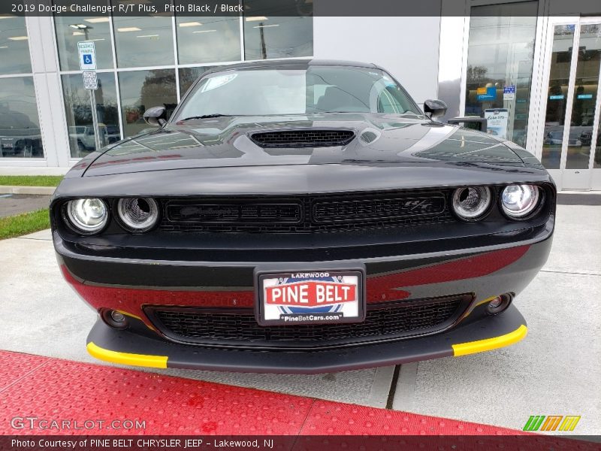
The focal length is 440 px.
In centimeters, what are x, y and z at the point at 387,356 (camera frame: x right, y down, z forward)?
(30, 46, 155)

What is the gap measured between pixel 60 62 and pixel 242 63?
27.0ft

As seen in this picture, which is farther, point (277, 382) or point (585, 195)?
point (585, 195)

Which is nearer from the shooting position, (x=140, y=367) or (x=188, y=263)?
(x=188, y=263)

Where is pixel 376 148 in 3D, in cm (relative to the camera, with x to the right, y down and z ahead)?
(29, -29, 169)

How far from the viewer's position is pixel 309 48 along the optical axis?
7953mm

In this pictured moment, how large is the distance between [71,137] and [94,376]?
911 cm

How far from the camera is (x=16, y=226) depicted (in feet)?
15.6

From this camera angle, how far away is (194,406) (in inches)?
69.4

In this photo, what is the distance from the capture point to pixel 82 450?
5.06 ft

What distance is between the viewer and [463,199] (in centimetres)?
169

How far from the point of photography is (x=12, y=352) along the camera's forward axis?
7.29ft

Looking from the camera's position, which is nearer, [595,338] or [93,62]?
[595,338]

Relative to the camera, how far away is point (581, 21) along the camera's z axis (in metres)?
6.23

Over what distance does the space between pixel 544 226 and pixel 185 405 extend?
1537mm

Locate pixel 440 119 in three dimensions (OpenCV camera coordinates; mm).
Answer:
(2185, -1657, 6930)

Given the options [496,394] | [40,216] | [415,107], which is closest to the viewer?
[496,394]

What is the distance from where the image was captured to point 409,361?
1565mm

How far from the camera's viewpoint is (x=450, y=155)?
1.65 metres

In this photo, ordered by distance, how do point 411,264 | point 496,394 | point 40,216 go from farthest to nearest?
point 40,216 > point 496,394 > point 411,264

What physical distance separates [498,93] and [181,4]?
612 centimetres

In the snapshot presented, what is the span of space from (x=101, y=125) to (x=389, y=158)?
31.0 feet

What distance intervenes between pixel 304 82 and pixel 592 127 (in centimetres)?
574
